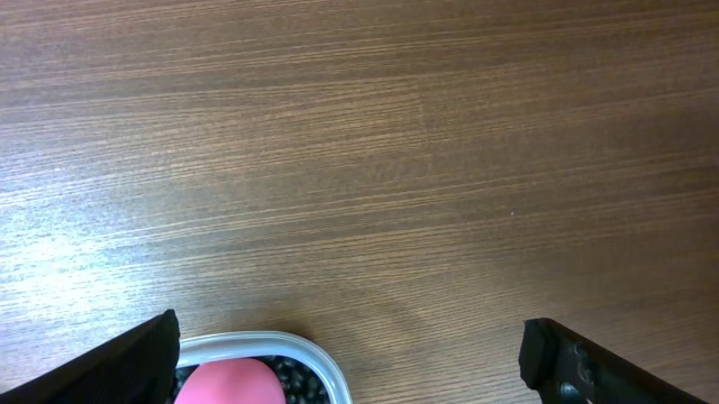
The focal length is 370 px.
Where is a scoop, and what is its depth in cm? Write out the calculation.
Position in the image: (229, 385)
Endpoints: (187, 380), (279, 380)
Size in pixels = 279 − 187 = 92 px
Physical size ≈ 5.2 cm
Distance from the camera = focal length × physical size ÷ size in pixels = 370 × 5.2 ÷ 92 = 20.9 cm
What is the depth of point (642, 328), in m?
0.274
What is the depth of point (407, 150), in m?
0.279
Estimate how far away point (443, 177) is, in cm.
27.8
